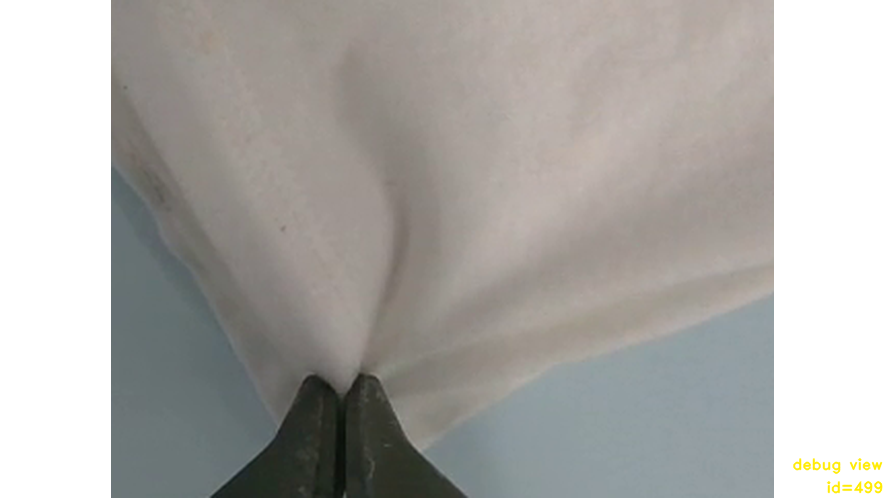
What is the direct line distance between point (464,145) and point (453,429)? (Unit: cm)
roughly 5 centimetres
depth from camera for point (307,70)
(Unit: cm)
roughly 14 centimetres
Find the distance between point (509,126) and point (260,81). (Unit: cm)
roughly 4 centimetres
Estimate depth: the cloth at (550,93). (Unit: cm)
roughly 14 centimetres
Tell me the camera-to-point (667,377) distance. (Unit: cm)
roughly 15 centimetres
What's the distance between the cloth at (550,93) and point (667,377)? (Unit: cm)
roughly 6 centimetres
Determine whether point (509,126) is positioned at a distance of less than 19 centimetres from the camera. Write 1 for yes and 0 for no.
1
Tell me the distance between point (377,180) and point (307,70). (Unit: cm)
roughly 2 centimetres
